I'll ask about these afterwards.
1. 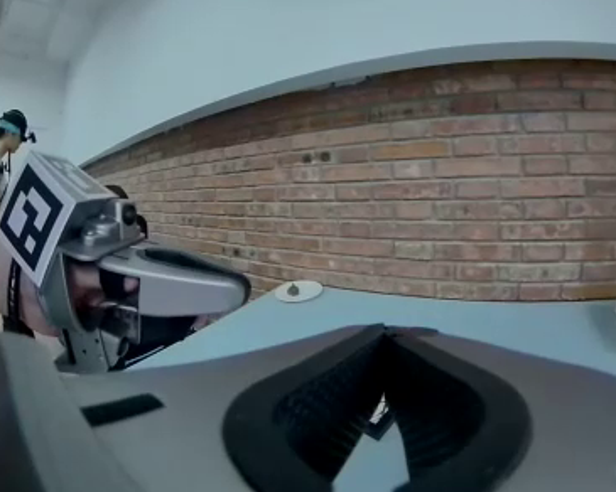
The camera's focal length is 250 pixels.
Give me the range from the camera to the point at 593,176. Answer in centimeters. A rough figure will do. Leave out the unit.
36
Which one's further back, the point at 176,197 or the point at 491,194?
point at 176,197
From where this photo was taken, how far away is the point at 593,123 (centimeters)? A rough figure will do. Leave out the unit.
32
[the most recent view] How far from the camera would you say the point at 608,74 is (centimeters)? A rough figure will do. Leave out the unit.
25
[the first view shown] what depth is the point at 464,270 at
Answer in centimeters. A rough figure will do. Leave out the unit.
62
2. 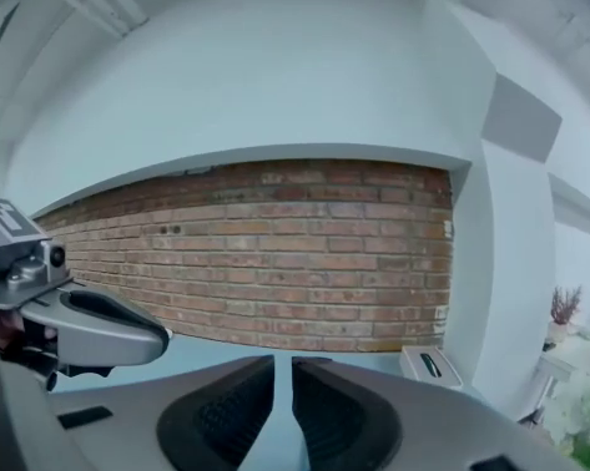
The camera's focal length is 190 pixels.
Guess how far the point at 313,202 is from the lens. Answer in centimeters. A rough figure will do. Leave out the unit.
64
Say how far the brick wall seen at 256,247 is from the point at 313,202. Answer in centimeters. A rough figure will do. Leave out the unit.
25
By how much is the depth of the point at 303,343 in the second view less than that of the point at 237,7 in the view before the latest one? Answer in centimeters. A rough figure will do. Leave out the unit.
10
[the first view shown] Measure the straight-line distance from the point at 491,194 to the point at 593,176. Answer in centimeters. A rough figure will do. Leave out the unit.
29
